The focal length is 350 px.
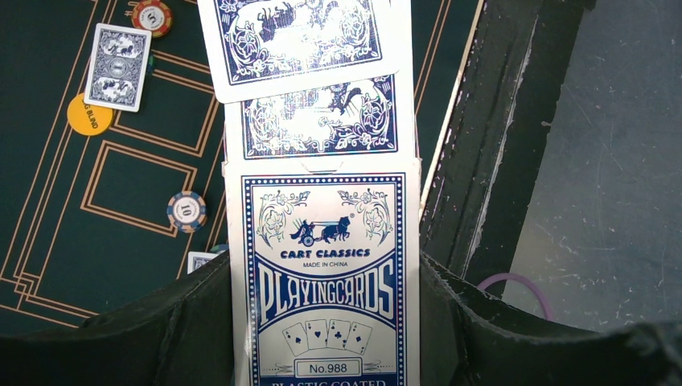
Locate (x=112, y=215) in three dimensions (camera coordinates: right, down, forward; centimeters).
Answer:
(-25.5, 2.2, 37.2)

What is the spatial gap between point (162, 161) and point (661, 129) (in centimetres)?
56.7

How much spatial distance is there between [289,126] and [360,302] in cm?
6.1

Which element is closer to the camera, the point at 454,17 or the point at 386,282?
the point at 386,282

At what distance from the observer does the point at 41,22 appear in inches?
14.82

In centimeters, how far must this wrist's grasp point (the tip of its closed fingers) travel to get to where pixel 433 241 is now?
26.0

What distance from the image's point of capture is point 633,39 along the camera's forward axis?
0.398 m

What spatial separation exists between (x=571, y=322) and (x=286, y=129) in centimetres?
41.6

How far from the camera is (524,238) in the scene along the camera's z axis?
385 millimetres

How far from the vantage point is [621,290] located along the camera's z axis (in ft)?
1.269

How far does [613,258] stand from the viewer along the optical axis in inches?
15.27

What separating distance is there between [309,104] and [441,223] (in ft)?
0.989

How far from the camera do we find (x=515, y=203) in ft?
1.266

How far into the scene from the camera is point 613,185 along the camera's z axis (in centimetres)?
39.1

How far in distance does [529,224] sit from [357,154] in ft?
1.118

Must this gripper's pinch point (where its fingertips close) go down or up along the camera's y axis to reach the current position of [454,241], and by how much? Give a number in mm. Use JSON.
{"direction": "down", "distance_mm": 27}

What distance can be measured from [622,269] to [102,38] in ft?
2.068

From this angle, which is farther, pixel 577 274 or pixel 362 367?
pixel 577 274

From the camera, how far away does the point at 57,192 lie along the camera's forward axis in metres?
0.370

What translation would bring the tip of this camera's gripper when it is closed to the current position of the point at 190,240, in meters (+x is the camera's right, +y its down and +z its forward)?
(-0.162, 0.025, 0.226)

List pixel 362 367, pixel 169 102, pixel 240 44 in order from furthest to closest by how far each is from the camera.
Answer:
pixel 169 102 → pixel 240 44 → pixel 362 367

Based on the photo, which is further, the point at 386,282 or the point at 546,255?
the point at 546,255

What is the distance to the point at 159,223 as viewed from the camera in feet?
1.226

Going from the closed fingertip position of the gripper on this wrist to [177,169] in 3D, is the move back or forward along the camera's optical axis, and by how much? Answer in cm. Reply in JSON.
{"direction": "forward", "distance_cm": 22.8}

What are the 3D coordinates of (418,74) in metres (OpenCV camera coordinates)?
(0.082, -0.138, 0.392)

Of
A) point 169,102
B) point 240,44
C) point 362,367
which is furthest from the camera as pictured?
point 169,102

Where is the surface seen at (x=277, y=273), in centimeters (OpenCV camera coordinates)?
(-2.3, 2.6, 11.4)
